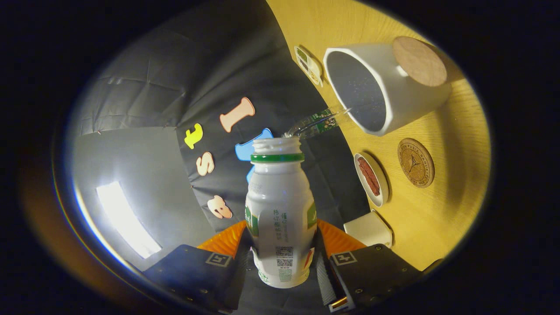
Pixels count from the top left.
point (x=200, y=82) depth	27.9 in
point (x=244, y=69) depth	27.0 in
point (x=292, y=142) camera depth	3.7 in
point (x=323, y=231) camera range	4.1 in
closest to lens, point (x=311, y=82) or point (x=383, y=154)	Point (x=383, y=154)
